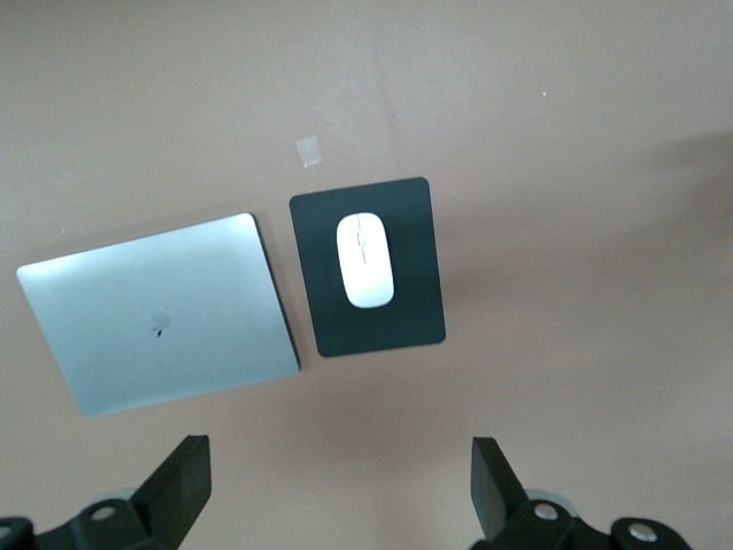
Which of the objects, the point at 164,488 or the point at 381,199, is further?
the point at 381,199

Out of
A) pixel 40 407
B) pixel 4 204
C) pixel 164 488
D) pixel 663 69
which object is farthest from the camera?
pixel 40 407

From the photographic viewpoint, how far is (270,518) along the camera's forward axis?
25.16 inches

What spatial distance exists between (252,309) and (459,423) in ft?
1.015

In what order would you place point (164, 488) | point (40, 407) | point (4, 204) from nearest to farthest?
point (164, 488)
point (4, 204)
point (40, 407)

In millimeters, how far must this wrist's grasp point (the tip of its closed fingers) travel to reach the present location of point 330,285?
384

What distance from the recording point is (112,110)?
492 mm

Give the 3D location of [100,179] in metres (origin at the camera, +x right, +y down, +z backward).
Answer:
(-0.314, -0.117, -0.512)

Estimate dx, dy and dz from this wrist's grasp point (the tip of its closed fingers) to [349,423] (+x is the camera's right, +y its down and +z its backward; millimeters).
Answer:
(-17, 130, -429)

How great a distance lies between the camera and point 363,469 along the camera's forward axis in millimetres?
613

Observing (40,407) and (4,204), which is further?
(40,407)

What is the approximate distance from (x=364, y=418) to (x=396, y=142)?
0.354m

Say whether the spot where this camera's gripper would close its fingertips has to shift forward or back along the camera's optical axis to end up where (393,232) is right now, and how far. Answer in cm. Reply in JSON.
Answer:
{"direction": "forward", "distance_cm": 35.9}

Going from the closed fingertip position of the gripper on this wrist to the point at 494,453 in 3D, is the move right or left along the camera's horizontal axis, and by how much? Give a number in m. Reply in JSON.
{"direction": "right", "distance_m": 0.048}

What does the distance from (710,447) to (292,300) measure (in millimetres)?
592

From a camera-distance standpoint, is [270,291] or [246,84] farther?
[270,291]

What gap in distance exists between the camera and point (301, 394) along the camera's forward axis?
22.97 inches

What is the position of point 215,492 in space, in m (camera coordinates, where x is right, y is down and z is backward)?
(-0.220, 0.302, -0.628)

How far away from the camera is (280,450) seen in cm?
60.7

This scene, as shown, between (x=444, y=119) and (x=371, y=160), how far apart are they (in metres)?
0.092

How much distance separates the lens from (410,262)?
53.3 centimetres

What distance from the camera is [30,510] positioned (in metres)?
0.643

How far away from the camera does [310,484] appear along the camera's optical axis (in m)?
0.621

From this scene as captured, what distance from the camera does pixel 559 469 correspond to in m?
0.608

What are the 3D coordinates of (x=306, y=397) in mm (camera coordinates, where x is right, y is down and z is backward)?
(-84, 154, -584)

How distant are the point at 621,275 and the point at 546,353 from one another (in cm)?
13.0

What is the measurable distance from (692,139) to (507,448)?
43.7 centimetres
